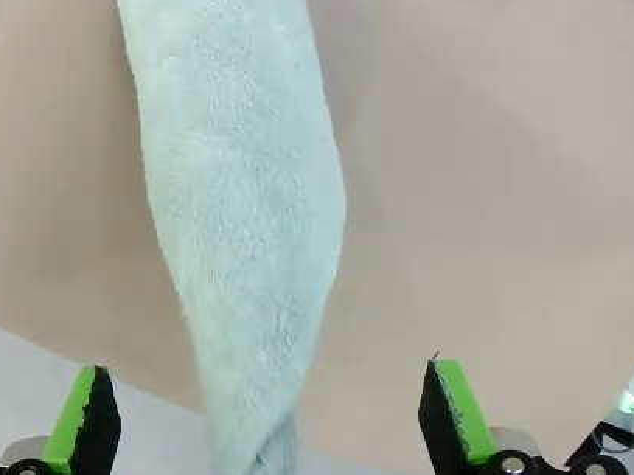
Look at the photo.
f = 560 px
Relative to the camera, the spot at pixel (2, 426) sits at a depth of 1.365 m.
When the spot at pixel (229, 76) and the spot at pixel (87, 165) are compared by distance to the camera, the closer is the spot at pixel (229, 76).
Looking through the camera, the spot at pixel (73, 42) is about 0.259 m away.
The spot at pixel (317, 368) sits 0.355 m from the camera.
